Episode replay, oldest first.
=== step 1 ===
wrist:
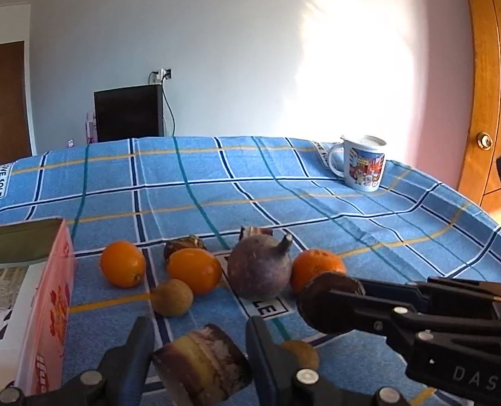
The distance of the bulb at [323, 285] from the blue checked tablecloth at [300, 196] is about 28.4 centimeters.
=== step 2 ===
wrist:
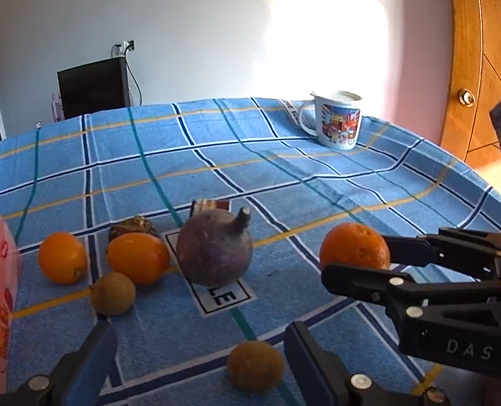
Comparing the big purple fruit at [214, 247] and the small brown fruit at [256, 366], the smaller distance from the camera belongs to the small brown fruit.
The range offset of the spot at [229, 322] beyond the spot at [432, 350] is 7.2 centimeters.
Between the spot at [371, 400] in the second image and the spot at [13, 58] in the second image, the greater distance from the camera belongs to the spot at [13, 58] in the second image.
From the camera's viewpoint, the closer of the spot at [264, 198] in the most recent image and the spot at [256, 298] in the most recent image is the spot at [256, 298] in the most recent image.
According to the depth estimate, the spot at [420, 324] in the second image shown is 8.4 centimeters from the camera.
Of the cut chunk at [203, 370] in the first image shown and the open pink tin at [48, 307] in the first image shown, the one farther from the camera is the open pink tin.
